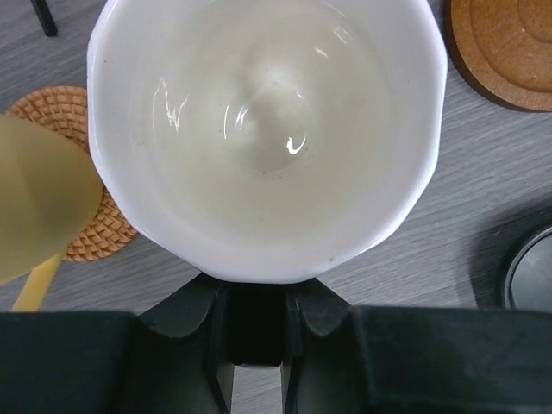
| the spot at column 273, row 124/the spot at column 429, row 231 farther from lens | spot at column 429, row 231 |
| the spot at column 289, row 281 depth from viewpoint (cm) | 9.4 |
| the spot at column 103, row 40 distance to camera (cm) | 8.0 |
